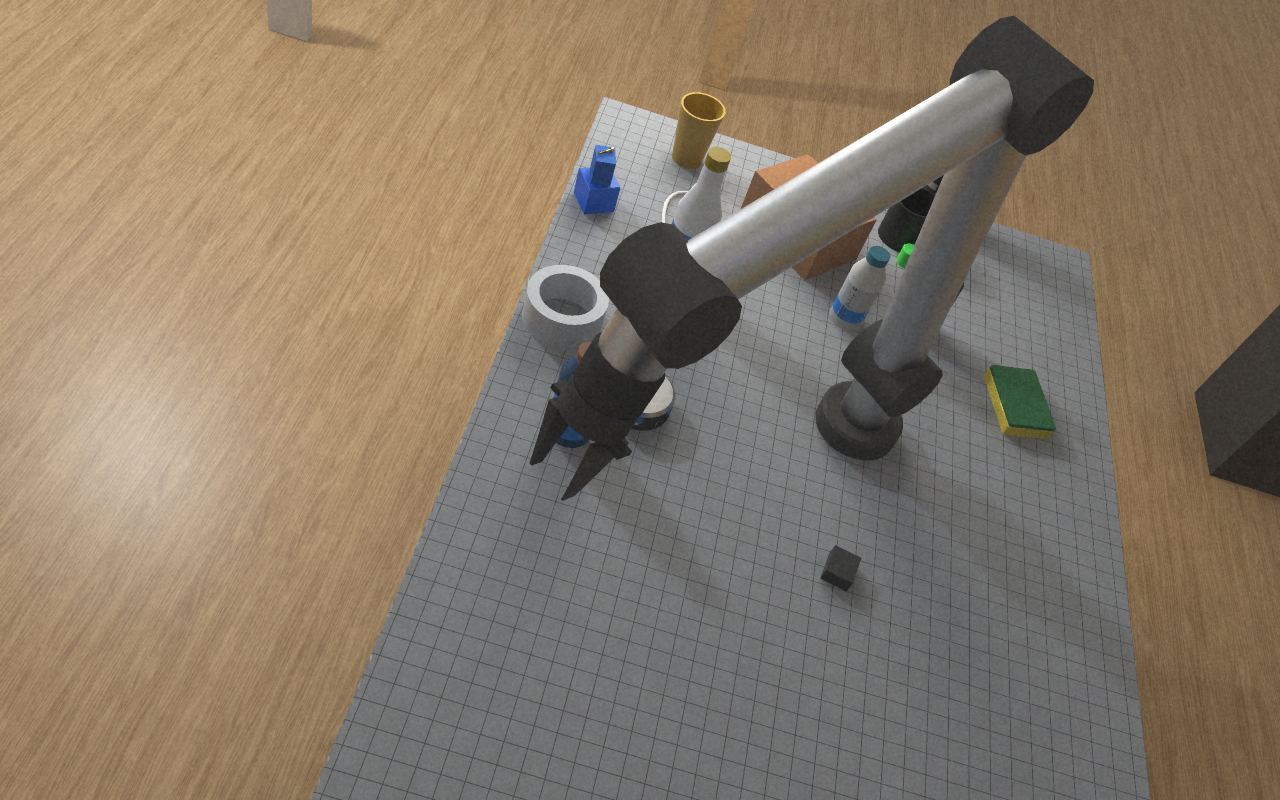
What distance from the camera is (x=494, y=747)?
105.3cm

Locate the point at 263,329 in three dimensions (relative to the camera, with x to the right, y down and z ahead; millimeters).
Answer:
(-743, -139, 2130)

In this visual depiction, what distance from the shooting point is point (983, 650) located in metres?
1.25

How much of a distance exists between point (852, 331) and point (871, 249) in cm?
13.3

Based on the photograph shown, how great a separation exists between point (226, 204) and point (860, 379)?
1575mm

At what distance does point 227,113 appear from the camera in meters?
2.50

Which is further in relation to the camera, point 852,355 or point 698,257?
point 852,355

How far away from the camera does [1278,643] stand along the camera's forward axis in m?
2.21

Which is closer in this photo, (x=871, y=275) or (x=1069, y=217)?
(x=871, y=275)

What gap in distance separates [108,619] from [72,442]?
1.179 ft

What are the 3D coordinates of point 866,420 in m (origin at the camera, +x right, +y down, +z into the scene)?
(0.286, 0.026, 1.366)

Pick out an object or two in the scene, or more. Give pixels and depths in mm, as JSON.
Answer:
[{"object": "block", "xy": [840, 568], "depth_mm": 1255}, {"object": "bottle", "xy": [860, 289], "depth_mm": 1485}]

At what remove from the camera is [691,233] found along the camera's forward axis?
1413 millimetres

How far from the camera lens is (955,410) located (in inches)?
58.69

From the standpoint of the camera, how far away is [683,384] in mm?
1408

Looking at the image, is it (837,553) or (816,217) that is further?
(837,553)

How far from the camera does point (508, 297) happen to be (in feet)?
7.66

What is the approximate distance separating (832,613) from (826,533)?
109 millimetres
